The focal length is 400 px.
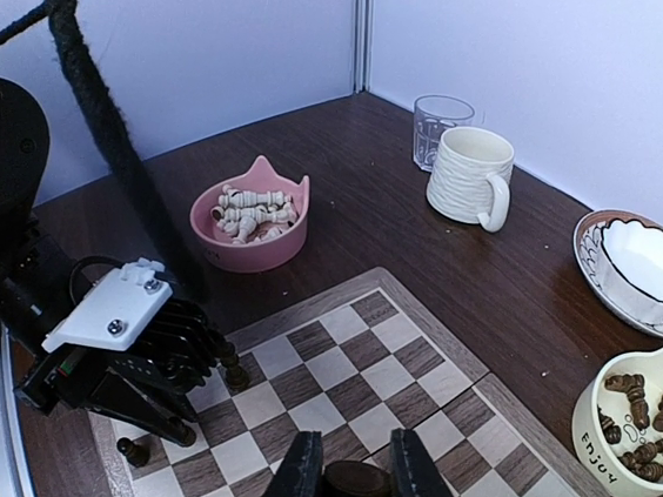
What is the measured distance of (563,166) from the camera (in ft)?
1.71

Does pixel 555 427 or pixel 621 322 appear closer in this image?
pixel 555 427

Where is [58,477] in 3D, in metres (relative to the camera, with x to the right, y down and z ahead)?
(-0.218, 0.182, 0.229)

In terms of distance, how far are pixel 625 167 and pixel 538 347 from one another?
0.31m

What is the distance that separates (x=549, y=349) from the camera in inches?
12.72

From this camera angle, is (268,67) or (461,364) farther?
(268,67)

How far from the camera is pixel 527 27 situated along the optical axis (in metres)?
0.47

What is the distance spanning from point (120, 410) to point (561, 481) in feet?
0.93

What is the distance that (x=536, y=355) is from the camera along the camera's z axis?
12.55 inches

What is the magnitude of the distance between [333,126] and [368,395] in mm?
488

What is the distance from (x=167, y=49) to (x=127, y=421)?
56.9 cm

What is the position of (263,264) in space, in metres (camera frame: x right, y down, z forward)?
(-0.067, 0.016, 0.395)

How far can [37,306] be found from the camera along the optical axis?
0.16m

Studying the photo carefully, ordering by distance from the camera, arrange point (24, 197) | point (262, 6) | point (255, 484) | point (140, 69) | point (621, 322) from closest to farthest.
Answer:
point (24, 197), point (255, 484), point (621, 322), point (140, 69), point (262, 6)

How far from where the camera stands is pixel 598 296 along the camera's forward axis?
0.34 meters

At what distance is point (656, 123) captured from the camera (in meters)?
0.37

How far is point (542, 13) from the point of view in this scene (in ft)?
1.44

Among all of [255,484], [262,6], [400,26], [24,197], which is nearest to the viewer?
[24,197]

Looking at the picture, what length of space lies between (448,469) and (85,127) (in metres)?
0.66

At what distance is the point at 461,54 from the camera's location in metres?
0.59

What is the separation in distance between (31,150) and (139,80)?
1.735 feet

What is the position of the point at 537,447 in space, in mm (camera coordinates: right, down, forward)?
(145, 143, 234)
